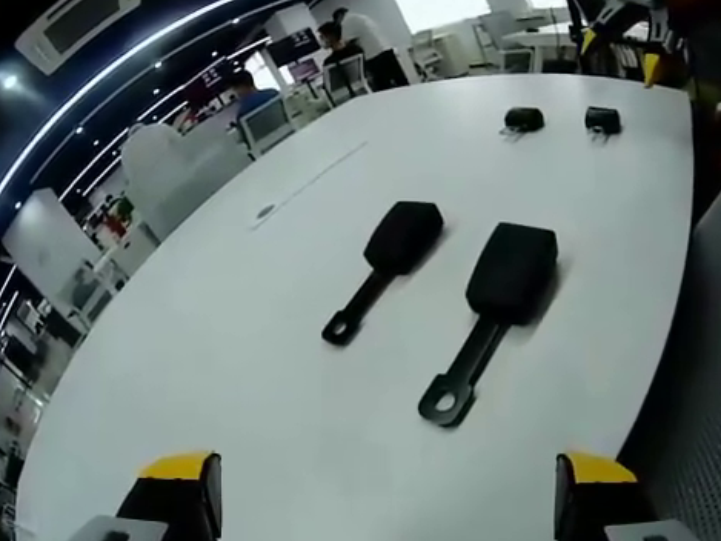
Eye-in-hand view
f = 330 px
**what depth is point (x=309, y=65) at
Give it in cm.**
Roughly 355.6 cm.

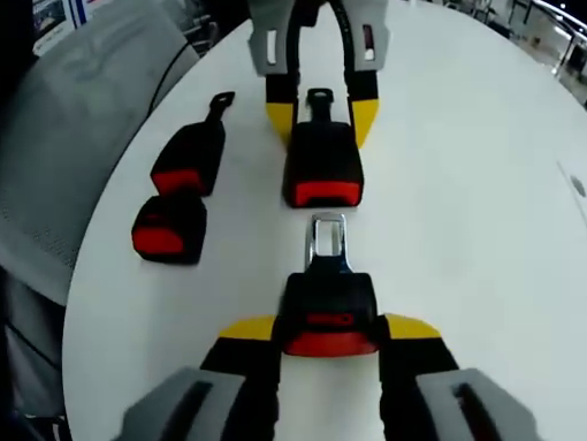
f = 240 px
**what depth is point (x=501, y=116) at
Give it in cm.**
Roughly 22.9 cm.

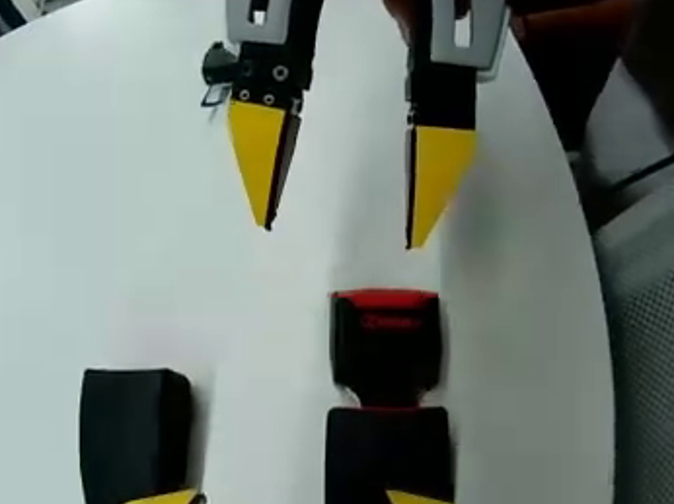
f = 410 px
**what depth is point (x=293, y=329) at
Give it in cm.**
Roughly 19.8 cm.

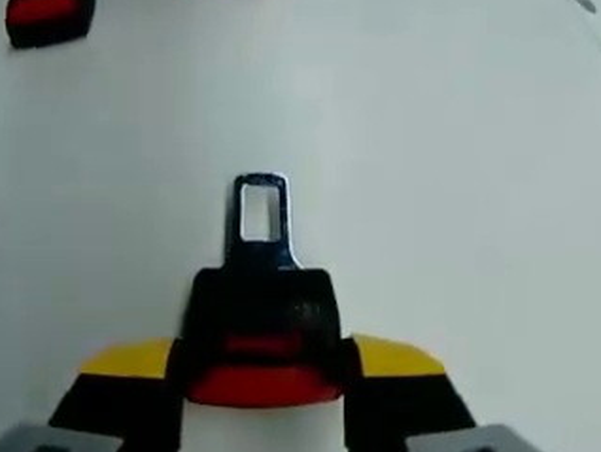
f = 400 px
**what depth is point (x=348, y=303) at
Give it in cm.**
Roughly 15.5 cm.

